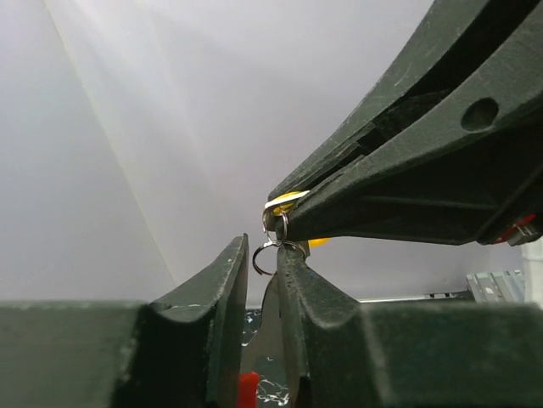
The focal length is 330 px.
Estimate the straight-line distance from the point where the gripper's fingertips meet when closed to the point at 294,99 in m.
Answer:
0.527

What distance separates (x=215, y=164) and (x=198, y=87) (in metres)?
0.165

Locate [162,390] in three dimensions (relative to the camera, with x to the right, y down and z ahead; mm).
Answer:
(-13, 23, 42)

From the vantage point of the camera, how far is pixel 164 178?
0.801 meters

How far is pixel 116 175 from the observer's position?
2.702 feet

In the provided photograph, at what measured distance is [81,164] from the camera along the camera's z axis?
2.425ft

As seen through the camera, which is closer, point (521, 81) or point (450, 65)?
point (521, 81)

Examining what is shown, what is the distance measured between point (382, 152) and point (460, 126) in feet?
0.078

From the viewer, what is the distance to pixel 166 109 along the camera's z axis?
71.4 centimetres

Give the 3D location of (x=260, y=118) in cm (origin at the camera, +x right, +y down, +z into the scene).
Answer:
(-0.9, -17.4, 66.0)

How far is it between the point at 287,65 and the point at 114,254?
22.77 inches

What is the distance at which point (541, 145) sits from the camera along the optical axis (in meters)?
0.096

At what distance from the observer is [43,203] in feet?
2.151

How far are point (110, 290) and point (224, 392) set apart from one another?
79.2 centimetres

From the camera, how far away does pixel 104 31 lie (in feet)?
2.219

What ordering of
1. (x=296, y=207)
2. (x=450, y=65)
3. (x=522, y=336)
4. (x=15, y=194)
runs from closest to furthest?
(x=522, y=336), (x=450, y=65), (x=296, y=207), (x=15, y=194)

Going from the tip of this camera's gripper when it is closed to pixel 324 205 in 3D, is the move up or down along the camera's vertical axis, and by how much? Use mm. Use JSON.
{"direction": "up", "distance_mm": 19}

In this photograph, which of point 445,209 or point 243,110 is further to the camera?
point 243,110

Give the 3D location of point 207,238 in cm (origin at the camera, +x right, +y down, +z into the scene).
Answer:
(-14.7, 8.1, 84.7)

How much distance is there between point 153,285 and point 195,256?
13.9cm

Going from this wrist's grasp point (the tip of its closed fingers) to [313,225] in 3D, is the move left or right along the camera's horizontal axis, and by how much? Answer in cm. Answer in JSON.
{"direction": "right", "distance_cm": 2.0}

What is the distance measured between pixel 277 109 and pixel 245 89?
7.2 cm

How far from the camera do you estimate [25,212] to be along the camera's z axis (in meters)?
0.623

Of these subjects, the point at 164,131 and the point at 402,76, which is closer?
the point at 402,76

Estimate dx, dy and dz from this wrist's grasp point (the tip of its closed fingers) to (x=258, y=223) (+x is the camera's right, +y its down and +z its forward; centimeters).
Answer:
(-1.4, 2.0, 62.8)

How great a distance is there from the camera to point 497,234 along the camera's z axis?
0.127m

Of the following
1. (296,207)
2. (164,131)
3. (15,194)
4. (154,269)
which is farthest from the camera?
(154,269)
